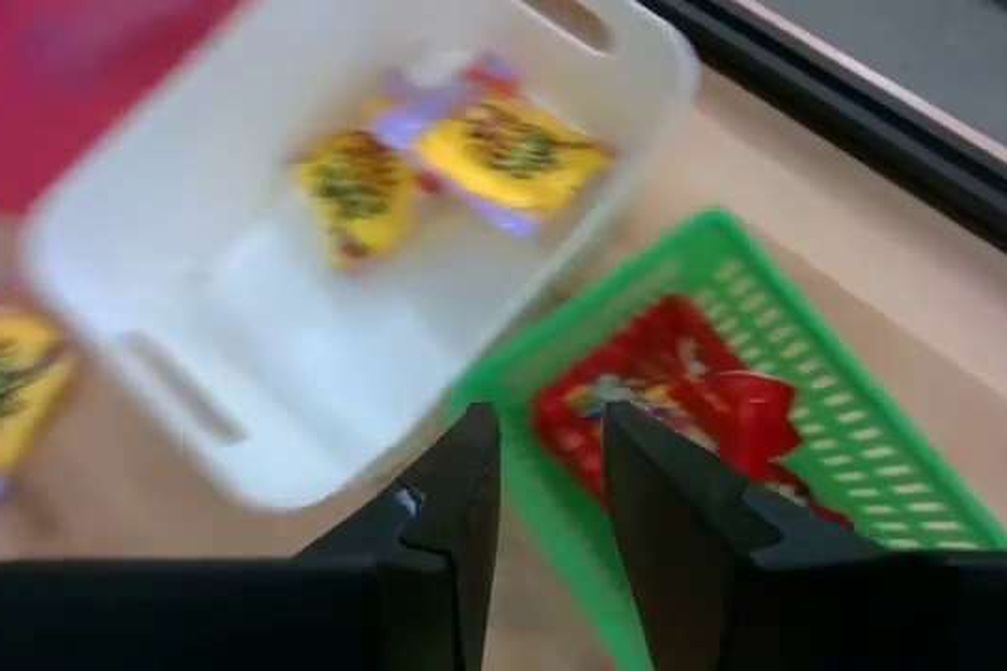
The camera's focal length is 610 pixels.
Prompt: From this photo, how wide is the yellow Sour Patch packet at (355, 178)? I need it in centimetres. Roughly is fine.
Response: The physical width of the yellow Sour Patch packet at (355, 178) comes out to 4 centimeters.

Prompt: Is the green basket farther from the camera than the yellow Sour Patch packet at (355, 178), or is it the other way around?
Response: Measured from the camera, the farther of the green basket and the yellow Sour Patch packet at (355, 178) is the yellow Sour Patch packet.

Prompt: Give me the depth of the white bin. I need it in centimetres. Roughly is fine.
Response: The distance from the camera to the white bin is 26 centimeters.

